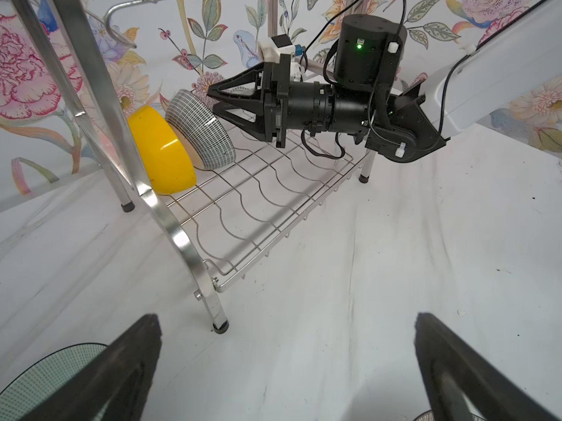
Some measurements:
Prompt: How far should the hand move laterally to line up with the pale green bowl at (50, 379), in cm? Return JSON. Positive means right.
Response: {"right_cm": -19.5}

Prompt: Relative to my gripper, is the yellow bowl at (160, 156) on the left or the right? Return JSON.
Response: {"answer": "left"}

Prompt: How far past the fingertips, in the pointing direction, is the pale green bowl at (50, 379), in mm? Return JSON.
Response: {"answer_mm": 67}

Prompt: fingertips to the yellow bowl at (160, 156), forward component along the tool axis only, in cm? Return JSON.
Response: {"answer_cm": 21.3}

